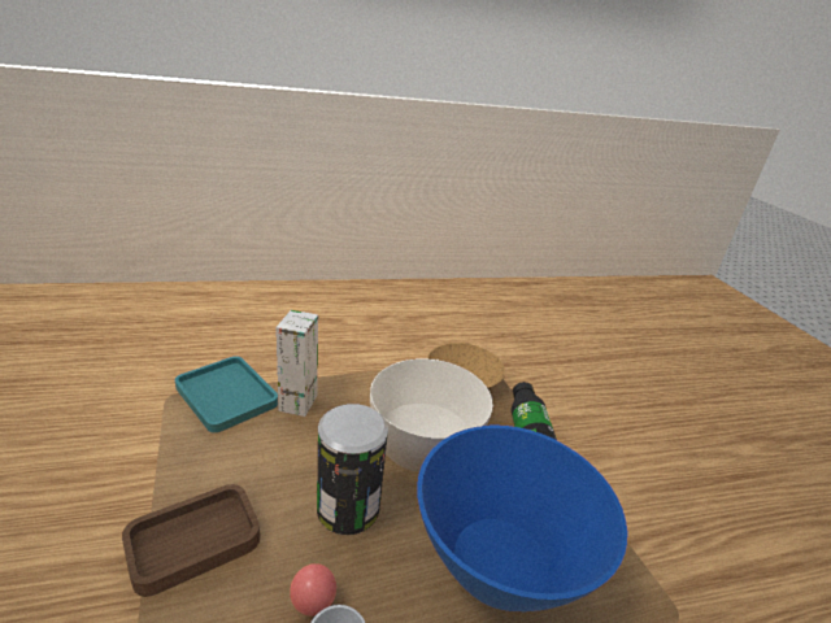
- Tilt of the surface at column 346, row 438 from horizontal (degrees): 1
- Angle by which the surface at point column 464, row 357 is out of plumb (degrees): 48
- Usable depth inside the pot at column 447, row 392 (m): 0.064
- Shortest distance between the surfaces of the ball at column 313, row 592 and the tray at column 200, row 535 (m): 0.061
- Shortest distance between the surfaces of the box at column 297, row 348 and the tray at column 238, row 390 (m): 0.006
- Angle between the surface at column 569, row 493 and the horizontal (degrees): 65
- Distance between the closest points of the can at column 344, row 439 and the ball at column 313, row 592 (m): 0.049
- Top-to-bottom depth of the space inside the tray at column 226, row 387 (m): 0.009
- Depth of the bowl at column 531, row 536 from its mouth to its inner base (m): 0.091
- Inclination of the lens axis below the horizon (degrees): 29
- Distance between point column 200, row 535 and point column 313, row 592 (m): 0.140
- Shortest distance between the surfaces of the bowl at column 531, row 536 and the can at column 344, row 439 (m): 0.037
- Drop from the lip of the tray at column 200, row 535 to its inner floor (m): 0.012
